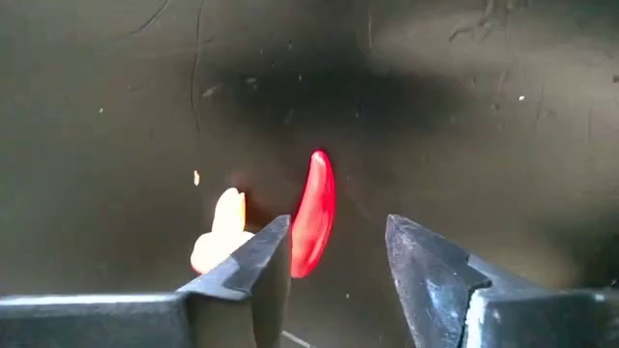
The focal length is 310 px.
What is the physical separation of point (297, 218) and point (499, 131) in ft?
0.285

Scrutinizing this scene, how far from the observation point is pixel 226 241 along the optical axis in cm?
12.0

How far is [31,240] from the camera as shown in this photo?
15.7 centimetres

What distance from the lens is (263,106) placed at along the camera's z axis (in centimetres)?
11.8

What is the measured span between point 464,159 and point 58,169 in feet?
0.562

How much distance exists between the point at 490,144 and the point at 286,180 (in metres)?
0.082

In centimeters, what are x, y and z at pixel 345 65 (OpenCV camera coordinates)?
(1.0, -3.8, 10.9)

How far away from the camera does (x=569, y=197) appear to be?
0.133 meters

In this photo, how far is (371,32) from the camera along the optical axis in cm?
10.3

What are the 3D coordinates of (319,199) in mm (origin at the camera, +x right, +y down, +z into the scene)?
(2, 10, 130)

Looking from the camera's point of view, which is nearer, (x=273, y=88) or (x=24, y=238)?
(x=273, y=88)

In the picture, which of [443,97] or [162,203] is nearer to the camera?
[443,97]

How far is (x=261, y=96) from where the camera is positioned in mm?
115

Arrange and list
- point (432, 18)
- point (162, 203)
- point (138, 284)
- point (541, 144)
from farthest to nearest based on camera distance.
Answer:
1. point (138, 284)
2. point (162, 203)
3. point (541, 144)
4. point (432, 18)

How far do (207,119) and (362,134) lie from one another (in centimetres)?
6.0

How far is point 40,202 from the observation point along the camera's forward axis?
14.4 centimetres

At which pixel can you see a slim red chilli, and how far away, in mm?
(314, 213), 131 mm

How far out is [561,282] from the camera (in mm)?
159
